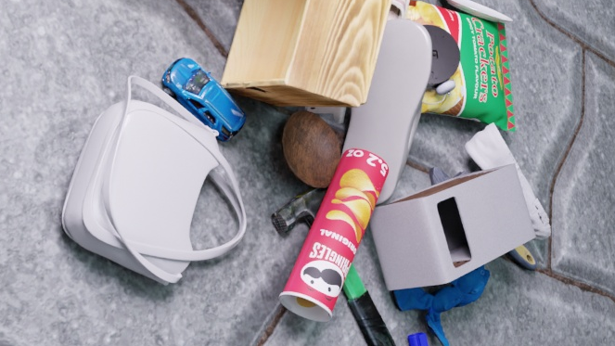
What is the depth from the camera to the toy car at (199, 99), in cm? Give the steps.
Edge pixels: (169, 65), (239, 131)
Real size parallel to the image plane ≈ 11.9 cm
Size in the image = √((239 - 169)² + (131 - 65)²) = 96 px
Focal length ≈ 850 px
Distance = focal length · real size / size in the image = 850 · 11.9 / 96 = 105.4 cm
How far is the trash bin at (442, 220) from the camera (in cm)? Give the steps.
Edge pixels: (377, 256), (526, 202)
Real size parallel to the image plane ≈ 22.9 cm
Size in the image = √((526 - 377)² + (256 - 202)²) = 158 px
Distance = focal length · real size / size in the image = 850 · 22.9 / 158 = 123.2 cm
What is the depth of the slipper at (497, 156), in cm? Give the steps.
Edge pixels: (477, 131), (539, 237)
Real size parallel to the image plane ≈ 20.2 cm
Size in the image = √((539 - 477)² + (237 - 131)²) = 123 px
Distance = focal length · real size / size in the image = 850 · 20.2 / 123 = 139.6 cm
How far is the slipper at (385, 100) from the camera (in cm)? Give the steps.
Edge pixels: (430, 38), (379, 200)
Real size parallel to the image plane ≈ 24.2 cm
Size in the image = √((430 - 379)² + (200 - 38)²) = 170 px
Distance = focal length · real size / size in the image = 850 · 24.2 / 170 = 121.0 cm
